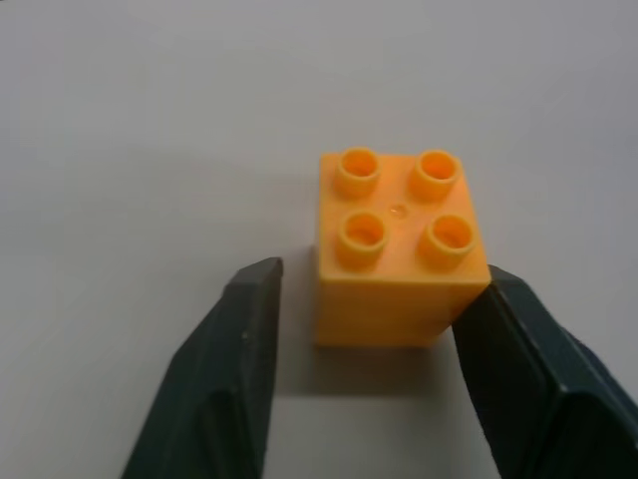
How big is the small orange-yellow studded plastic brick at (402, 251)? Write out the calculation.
Actual span ~ 4.3 cm
Endpoints: (402, 345), (404, 155)
Span in the image = sqrt((404 - 402)**2 + (345 - 155)**2) = 190 px
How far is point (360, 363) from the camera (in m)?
0.092
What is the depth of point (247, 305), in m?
0.069
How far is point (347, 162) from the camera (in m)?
0.083
